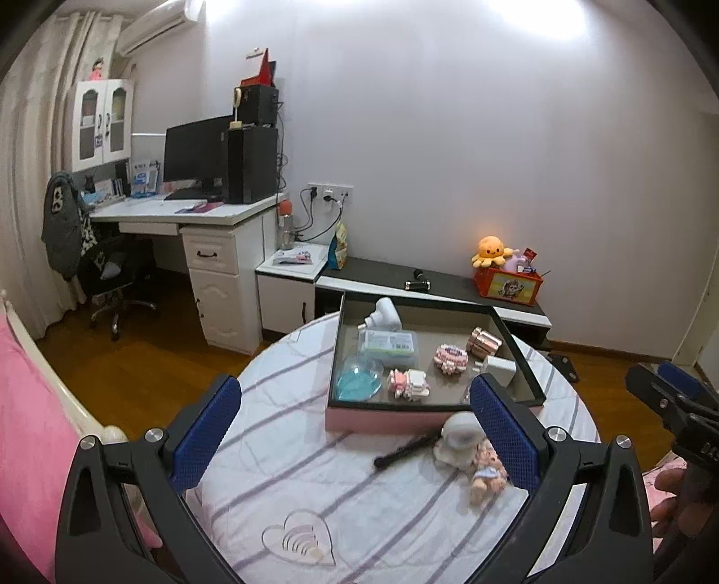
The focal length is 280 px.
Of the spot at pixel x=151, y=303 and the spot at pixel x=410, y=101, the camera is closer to the spot at pixel x=410, y=101.
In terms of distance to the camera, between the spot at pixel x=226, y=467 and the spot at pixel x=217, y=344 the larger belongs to the spot at pixel x=217, y=344.
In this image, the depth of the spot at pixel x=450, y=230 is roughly 1.37 metres.
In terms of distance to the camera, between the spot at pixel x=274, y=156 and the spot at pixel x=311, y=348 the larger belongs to the spot at pixel x=274, y=156.
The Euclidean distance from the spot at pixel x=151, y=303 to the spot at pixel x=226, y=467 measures 1.72 metres.
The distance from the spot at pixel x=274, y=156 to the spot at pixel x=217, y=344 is 1.03 metres.
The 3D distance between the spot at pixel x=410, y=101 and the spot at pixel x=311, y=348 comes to 1.28 metres.
